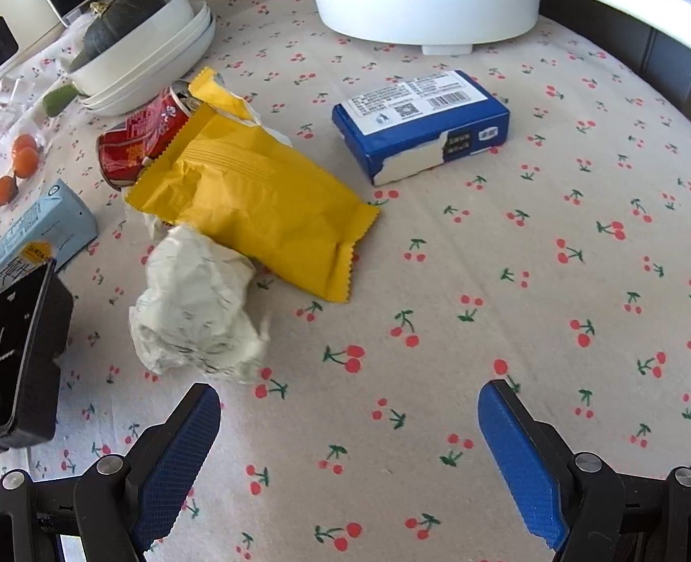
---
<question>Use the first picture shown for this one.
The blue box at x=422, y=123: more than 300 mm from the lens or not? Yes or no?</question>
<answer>No</answer>
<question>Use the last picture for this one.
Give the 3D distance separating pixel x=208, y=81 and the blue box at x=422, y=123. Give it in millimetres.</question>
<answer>Just about 121 mm.</answer>
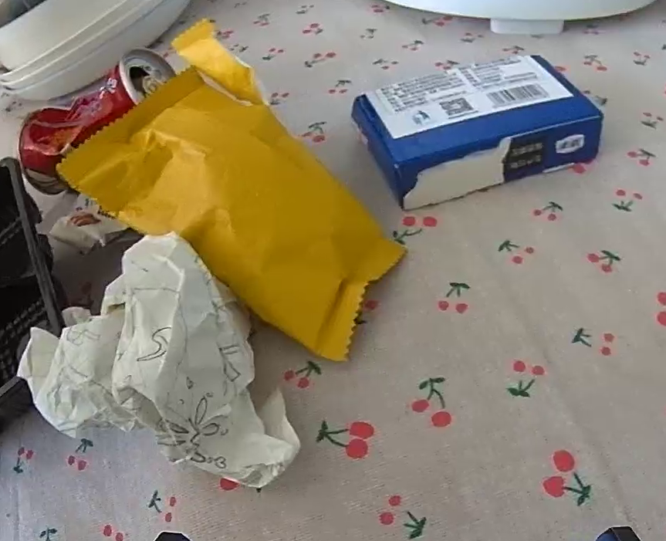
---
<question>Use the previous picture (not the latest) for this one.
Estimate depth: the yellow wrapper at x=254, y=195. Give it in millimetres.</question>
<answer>The depth is 159 mm.</answer>
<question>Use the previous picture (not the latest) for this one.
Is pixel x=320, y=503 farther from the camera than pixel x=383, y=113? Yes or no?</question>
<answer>No</answer>
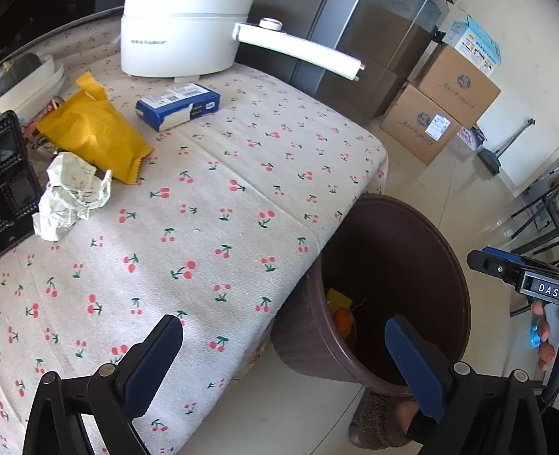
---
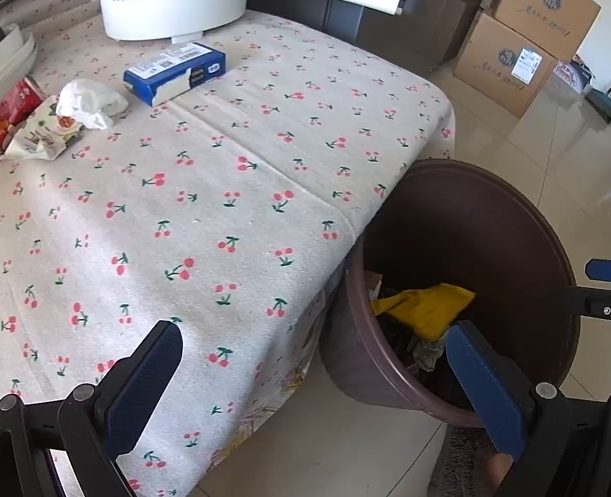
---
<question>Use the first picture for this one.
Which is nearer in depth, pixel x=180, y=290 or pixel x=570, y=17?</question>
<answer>Pixel x=180, y=290, by the look of it.</answer>
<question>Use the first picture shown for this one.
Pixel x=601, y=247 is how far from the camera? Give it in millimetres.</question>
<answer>It's about 151 mm away.</answer>
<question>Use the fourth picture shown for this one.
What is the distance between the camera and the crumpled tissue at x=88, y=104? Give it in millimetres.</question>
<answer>190 mm from the camera.</answer>
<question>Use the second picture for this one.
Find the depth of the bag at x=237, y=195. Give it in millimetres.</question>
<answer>Looks like 185 mm.</answer>
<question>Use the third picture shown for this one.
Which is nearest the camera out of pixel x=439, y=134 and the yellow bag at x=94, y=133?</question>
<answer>The nearer one is the yellow bag at x=94, y=133.</answer>
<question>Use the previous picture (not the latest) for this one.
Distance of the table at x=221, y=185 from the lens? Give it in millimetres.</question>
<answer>Roughly 208 mm.</answer>
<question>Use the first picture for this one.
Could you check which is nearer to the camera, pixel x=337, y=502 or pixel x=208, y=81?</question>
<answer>The nearer one is pixel x=337, y=502.</answer>
